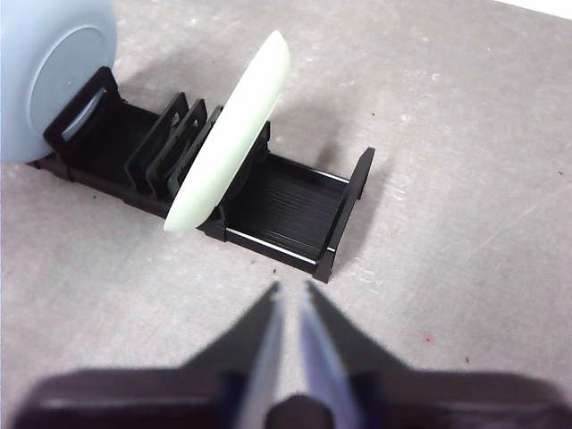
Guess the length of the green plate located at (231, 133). approximately 16.8 cm
